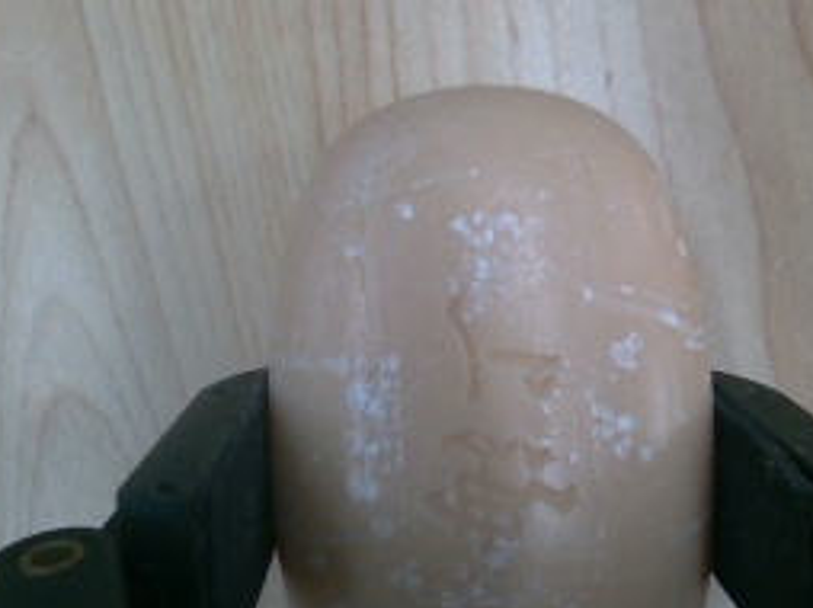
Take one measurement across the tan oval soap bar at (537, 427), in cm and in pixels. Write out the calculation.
Real size ≈ 5.1 cm
Edges: (273, 427), (708, 427)
Apparent size = 708 − 273 = 435 px
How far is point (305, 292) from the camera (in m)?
0.081
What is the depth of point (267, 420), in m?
0.086
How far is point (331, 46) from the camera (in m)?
0.113
